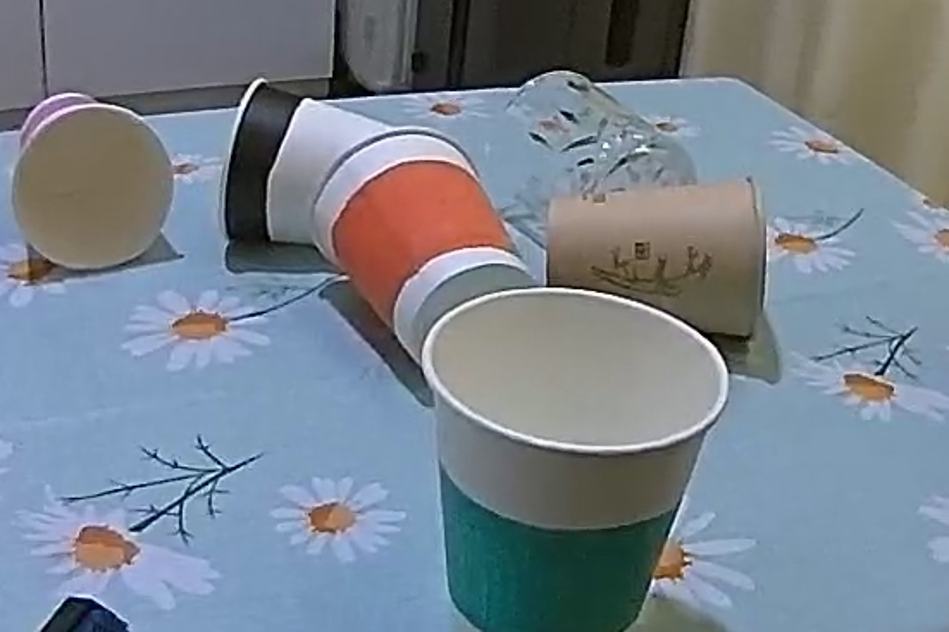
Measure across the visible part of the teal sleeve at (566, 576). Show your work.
Actual size ≈ 5.1 cm
Edges: (446, 558), (644, 588)
Size in the image = √((644 - 446)² + (588 - 558)²) = 200 px
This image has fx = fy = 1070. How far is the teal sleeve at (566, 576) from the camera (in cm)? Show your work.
Depth = focal length × actual size / size in the image = 1070 × 5.1 / 200 = 27.3 cm
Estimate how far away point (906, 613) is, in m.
0.32
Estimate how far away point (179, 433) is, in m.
0.36
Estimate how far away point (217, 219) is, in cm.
50.5
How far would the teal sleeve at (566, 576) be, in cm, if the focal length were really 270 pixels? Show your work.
Depth = focal length × actual size / size in the image = 270 × 5.1 / 200 = 6.9 cm
